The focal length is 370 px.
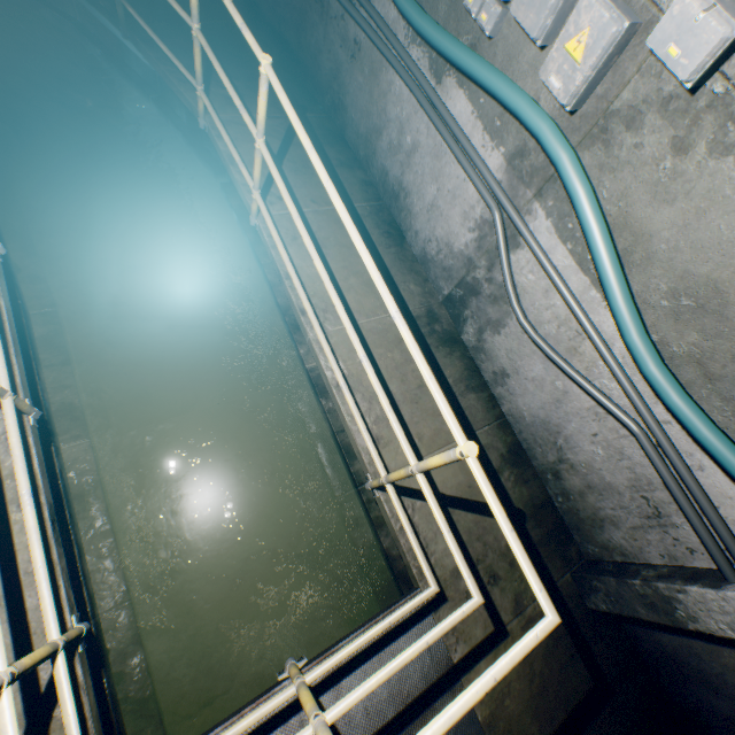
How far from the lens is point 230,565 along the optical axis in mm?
3010

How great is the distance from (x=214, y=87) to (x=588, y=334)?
4214mm

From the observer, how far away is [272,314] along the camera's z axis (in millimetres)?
3904

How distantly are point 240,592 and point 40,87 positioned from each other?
588 centimetres

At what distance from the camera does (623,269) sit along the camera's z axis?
6.93 ft

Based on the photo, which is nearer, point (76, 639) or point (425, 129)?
point (76, 639)

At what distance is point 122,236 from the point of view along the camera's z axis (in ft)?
12.6

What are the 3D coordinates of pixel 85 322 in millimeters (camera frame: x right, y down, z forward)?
(-2604, -419, 3395)

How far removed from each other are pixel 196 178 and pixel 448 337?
346 cm

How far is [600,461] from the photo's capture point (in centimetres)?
261

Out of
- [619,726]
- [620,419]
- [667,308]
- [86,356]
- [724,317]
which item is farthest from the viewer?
[86,356]

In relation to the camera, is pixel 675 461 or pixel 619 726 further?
pixel 619 726

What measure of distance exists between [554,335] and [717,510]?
4.33 ft

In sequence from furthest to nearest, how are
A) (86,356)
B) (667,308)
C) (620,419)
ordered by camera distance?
1. (86,356)
2. (620,419)
3. (667,308)

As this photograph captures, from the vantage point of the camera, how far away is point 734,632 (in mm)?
1972

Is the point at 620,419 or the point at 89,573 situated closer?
the point at 620,419

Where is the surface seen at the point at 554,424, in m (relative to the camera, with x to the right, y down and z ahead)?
(1.45, 0.44, 2.86)

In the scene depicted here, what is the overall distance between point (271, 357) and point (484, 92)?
2.87m

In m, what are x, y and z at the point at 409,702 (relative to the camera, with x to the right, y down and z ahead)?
(0.25, 2.01, 2.21)

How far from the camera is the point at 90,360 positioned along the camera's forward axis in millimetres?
3281

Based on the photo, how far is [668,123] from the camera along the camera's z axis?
173 centimetres

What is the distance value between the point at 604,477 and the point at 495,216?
2021mm

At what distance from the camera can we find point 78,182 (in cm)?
393
